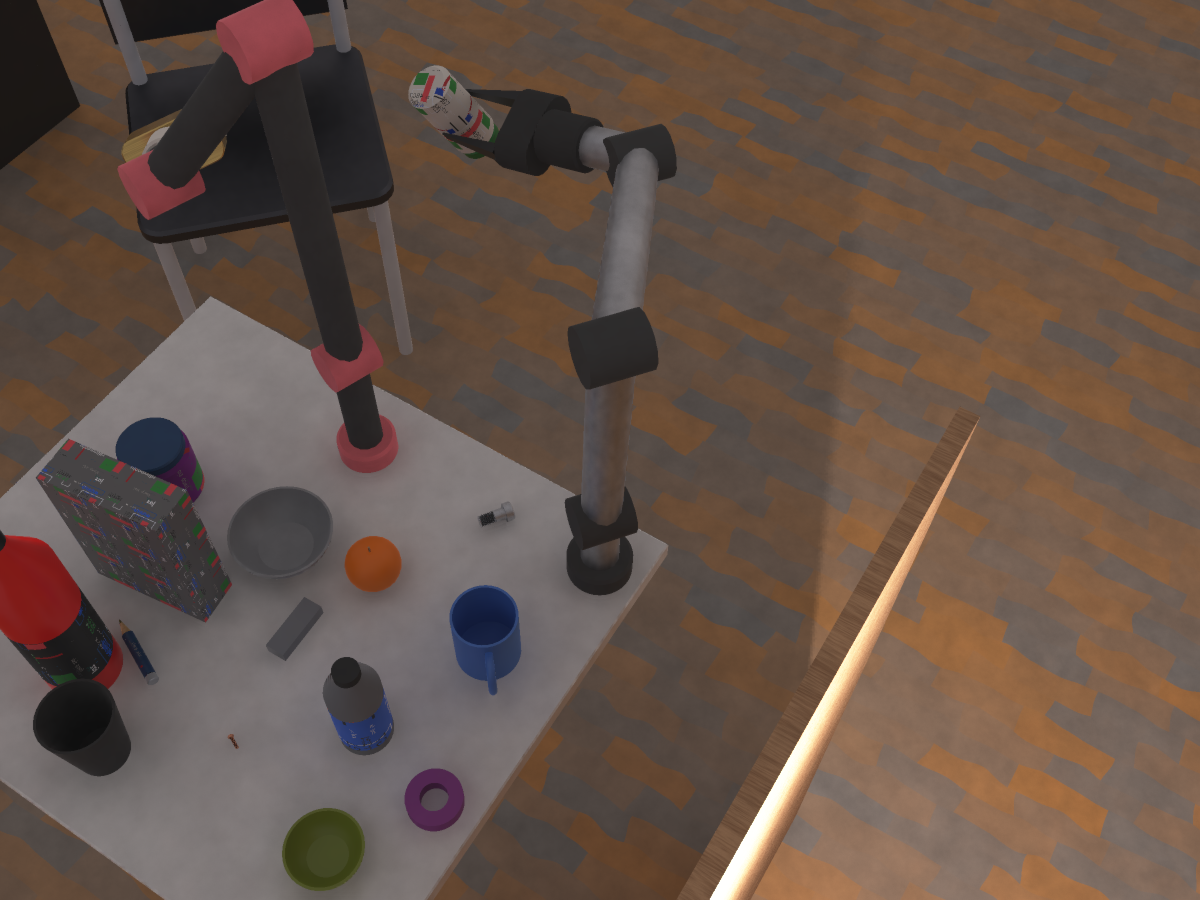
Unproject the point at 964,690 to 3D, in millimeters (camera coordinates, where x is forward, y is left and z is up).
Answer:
(2228, -635, -419)

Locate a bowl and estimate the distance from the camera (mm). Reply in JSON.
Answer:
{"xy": [280, 532], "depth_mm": 1614}

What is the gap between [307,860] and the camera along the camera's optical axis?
1.390 m

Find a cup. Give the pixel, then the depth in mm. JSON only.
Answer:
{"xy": [81, 725], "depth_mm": 1447}

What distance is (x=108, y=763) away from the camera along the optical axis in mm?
1415

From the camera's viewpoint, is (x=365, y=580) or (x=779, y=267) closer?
(x=365, y=580)

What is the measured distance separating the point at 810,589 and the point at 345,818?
1.156 meters

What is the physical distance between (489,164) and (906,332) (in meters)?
1.010

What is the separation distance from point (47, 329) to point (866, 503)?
1692 mm

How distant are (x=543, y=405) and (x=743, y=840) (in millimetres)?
1671

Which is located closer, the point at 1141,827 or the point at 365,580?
the point at 365,580

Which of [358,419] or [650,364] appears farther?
[358,419]

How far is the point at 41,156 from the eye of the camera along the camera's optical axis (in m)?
2.907

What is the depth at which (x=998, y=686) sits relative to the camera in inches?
87.91

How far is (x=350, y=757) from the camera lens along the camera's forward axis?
1458 millimetres

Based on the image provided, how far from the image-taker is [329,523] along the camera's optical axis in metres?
1.586

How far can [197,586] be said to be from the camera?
4.902 feet

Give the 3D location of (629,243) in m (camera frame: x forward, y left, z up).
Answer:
(1.301, -0.030, 0.210)

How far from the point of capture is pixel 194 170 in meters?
1.266
